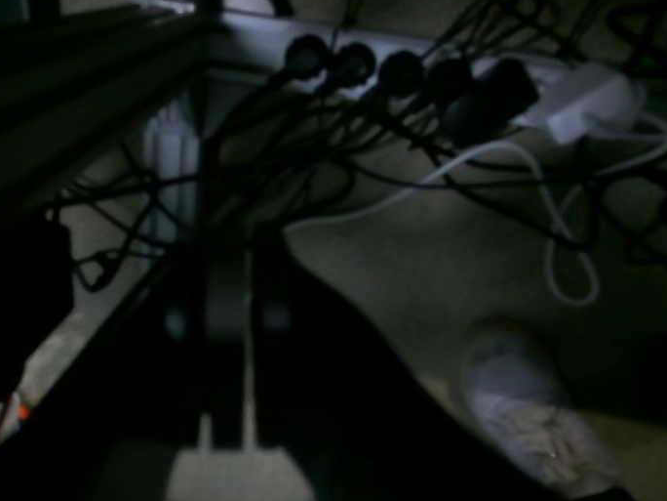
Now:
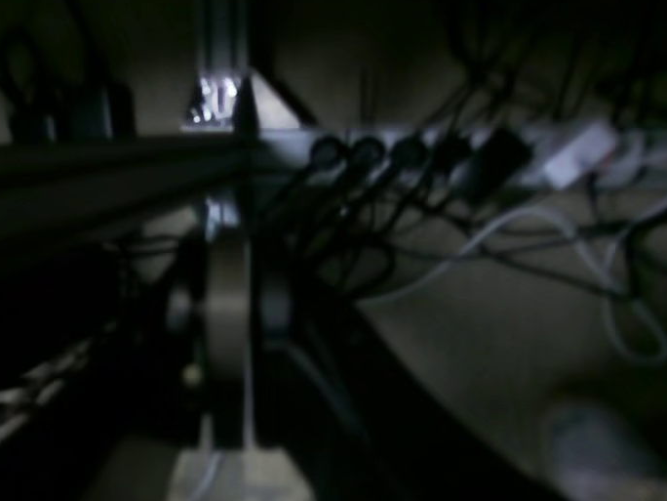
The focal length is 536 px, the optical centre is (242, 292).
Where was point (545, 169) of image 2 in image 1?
[550, 120]
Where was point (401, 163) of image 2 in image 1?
[390, 84]
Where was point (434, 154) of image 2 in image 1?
[429, 77]
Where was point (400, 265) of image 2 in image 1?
[359, 185]
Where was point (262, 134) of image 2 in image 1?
[227, 16]
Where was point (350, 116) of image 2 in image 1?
[333, 7]
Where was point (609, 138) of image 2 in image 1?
[625, 98]
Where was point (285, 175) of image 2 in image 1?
[250, 73]
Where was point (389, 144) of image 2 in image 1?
[380, 57]
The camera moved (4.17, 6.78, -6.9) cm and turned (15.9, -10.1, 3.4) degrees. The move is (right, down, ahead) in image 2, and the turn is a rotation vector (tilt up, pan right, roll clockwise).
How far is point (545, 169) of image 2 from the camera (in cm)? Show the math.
Same point in image 1: (550, 120)
Lens distortion: small
Corrected for the turn = (550, 120) rotated by (-15.9, 10.1, -3.4) degrees = (661, 242)
Shift in x = 661 − 545 = 116 px
Pixels from centre = 661 − 242 = 419 px
Depth = (focal length × move right − pixels from centre × move ahead) / shift = (536 × 4.17 − 419 × (-6.9)) / 116 = (2235.12 − (-2891.1)) / 116 = 5126.22 / 116 = 44.2 cm
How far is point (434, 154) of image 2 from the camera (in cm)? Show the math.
Same point in image 1: (429, 77)
Lens distortion: small
Corrected for the turn = (429, 77) rotated by (-15.9, 10.1, -3.4) degrees = (516, 213)
Shift in x = 516 − 434 = 82 px
Pixels from centre = 516 − 242 = 274 px
Depth = (focal length × move right − pixels from centre × move ahead) / shift = (536 × 4.17 − 274 × (-6.9)) / 82 = (2235.12 − (-1890.6)) / 82 = 4125.72 / 82 = 50.3 cm
